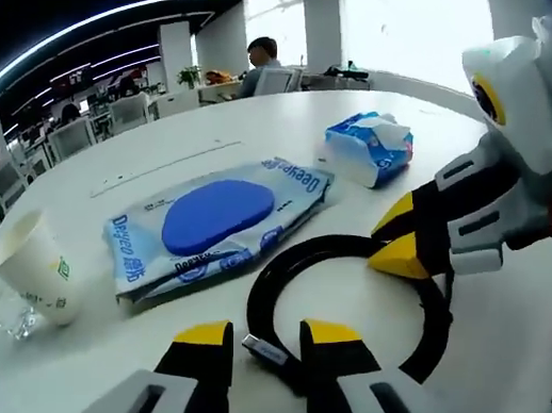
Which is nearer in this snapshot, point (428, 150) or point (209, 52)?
point (428, 150)

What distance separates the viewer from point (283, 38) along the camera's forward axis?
10.045 ft

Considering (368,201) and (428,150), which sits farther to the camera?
(428,150)

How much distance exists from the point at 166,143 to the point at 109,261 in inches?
14.33

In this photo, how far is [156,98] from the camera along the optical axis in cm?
246.9

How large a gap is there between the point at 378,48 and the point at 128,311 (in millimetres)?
2782

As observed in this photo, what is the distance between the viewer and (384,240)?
0.549ft

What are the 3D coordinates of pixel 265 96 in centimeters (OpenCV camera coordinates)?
(-4.8, -53.5, 100.3)

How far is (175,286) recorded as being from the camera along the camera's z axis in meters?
0.14

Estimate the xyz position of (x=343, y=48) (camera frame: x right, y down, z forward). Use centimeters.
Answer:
(83.9, -197.4, 220.7)

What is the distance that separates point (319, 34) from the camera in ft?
7.84

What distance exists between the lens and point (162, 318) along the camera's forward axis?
12.9 centimetres

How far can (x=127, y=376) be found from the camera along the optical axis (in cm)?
8.9

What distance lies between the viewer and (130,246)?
6.46 inches

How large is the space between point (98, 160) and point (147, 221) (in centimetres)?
47.3

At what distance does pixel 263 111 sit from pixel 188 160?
0.38 m

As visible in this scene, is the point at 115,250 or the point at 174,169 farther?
the point at 174,169
